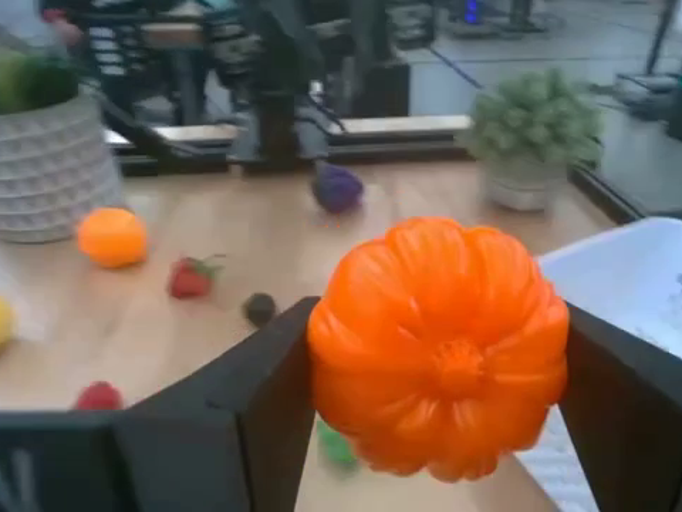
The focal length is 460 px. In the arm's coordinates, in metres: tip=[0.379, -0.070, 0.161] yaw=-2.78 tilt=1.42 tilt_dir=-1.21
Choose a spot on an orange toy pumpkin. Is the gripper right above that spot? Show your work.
Orange toy pumpkin: at (438, 363)
Where the gripper would land: (427, 331)
Error right in the picture ≈ -0.001 m
Error up in the picture ≈ -0.023 m
Picture right, in the arm's axes = (cos(yaw), sin(yaw)) = (cos(-2.78), sin(-2.78)) = (-0.935, -0.354)
Picture up, in the arm's axes = (-sin(yaw), cos(yaw)) = (0.354, -0.935)
Move = error right · picture right + error up · picture up = -0.001 · (-0.935, -0.354) + (-0.023) · (0.354, -0.935) = (-0.007, 0.022) m
Target = tip + move = (0.379, -0.070) + (-0.007, 0.022) = (0.372, -0.048) m
Distance to move = √((-0.007)² + 0.022²) = 0.023 m
Lined up (within 0.02 m)? 0.023 ≥ 0.02, so no
